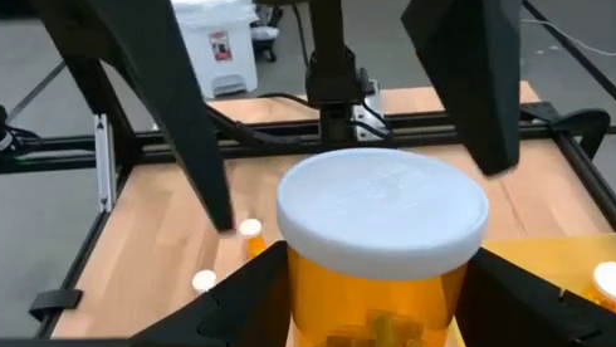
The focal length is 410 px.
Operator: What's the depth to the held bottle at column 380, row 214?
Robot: 75 mm
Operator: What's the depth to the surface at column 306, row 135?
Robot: 725 mm
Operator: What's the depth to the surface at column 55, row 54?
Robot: 3201 mm
